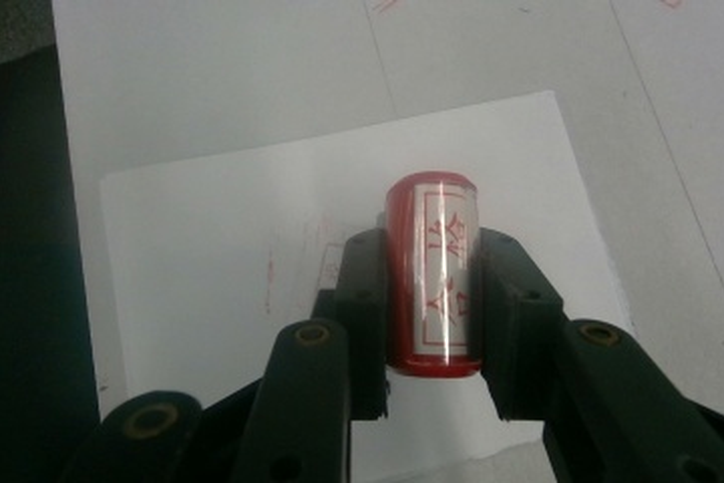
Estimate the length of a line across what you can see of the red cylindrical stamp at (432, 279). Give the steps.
Physical size ≈ 4.4 cm
Endpoints: (431, 172), (434, 377)
Apparent size = √((434 - 431)² + (377 - 172)²) = 205 px
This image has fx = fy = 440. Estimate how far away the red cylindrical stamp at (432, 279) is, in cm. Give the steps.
Depth = focal length × physical size / apparent size = 440 × 4.4 / 205 = 9.4 cm
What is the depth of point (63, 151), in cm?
14.7
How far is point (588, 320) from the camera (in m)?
0.074
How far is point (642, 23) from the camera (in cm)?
16.4
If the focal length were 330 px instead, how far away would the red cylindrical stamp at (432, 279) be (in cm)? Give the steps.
Depth = focal length × physical size / apparent size = 330 × 4.4 / 205 = 7.1 cm
